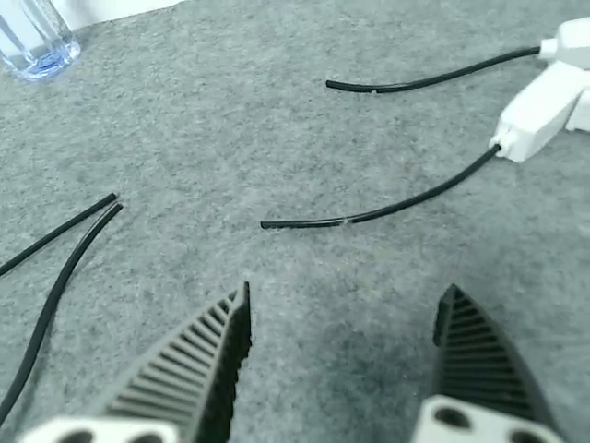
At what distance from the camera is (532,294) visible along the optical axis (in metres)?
0.177

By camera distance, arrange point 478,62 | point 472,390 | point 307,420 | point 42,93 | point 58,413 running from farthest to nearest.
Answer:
point 42,93
point 478,62
point 58,413
point 307,420
point 472,390

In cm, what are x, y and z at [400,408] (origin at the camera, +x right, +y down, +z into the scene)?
(4.2, 7.3, 16.4)

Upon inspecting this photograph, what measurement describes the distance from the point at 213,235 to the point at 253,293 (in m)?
0.045

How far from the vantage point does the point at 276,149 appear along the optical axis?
261mm

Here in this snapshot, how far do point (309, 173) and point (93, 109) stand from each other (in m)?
0.191

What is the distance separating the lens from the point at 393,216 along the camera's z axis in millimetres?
212

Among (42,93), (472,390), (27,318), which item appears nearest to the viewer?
(472,390)

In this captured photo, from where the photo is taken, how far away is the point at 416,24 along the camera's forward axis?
307 mm

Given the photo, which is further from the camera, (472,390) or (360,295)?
(360,295)

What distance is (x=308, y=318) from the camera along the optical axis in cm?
19.1

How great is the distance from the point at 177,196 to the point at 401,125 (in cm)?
14.2

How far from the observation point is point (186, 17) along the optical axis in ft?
1.252

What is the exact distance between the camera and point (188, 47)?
1.147ft

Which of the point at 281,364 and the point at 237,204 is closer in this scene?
the point at 281,364

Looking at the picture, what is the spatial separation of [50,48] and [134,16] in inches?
3.44

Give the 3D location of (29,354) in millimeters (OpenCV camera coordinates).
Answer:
(-129, 65, 204)

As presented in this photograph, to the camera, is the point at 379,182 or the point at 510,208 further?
the point at 379,182

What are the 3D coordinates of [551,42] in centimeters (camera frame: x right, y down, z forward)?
(14.6, -10.1, 23.5)

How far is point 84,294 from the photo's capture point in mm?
224

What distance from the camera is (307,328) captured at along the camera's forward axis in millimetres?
189

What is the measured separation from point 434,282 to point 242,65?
0.222 m

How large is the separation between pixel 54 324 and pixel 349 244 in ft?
0.520
